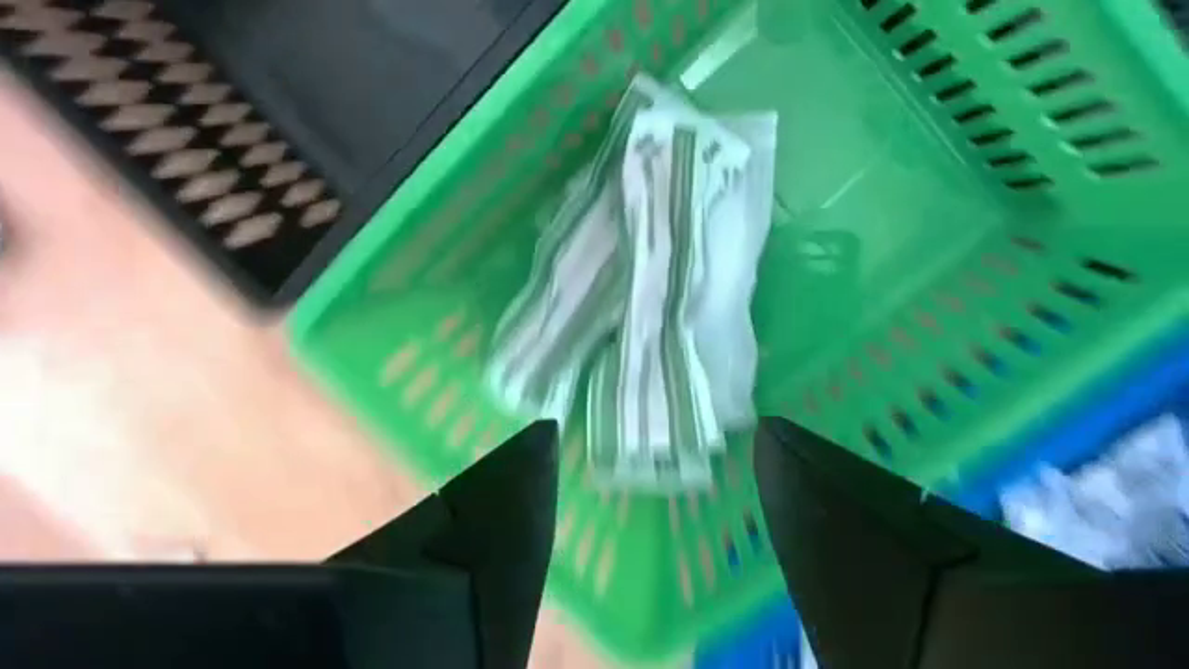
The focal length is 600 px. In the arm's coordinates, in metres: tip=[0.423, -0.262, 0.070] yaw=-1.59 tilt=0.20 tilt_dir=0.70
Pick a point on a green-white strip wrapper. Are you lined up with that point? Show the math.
Green-white strip wrapper: pixel (649, 318)
Spot straight below the gripper: (661, 383)
Offset right in the image ≈ -0.003 m
Offset up in the image ≈ 0.016 m
Image right, in the arm's axes = (cos(yaw), sin(yaw)) = (cos(-1.59), sin(-1.59)) = (-0.019, -1.000)
Image up, in the arm's axes = (-sin(yaw), cos(yaw)) = (1.000, -0.019)
Move = offset right * image right + offset up * image up = -0.003 * (-0.019, -1.000) + 0.016 * (1.000, -0.019) = (0.016, 0.003) m
New position = tip + move = (0.423, -0.262) + (0.016, 0.003) = (0.439, -0.259) m
Distance to move = sqrt(0.016^2 + 0.003^2) = 0.016 m
Lined up (within 0.02 m)? 0.016 < 0.02, so yes
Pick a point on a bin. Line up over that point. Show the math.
Bin: pixel (892, 222)
Spot straight below the gripper: (661, 383)
Offset right in the image ≈ 0.057 m
Offset up in the image ≈ 0.037 m
Image right, in the arm's axes = (cos(yaw), sin(yaw)) = (cos(-1.59), sin(-1.59)) = (-0.019, -1.000)
Image up, in the arm's axes = (-sin(yaw), cos(yaw)) = (1.000, -0.019)
Move = offset right * image right + offset up * image up = 0.057 * (-0.019, -1.000) + 0.037 * (1.000, -0.019) = (0.036, -0.058) m
New position = tip + move = (0.423, -0.262) + (0.036, -0.058) = (0.459, -0.320) m
Distance to move = sqrt(0.036^2 + (-0.058)^2) = 0.068 m
Lined up before the move (within 0.02 m)? 0.068 >= 0.02, so no
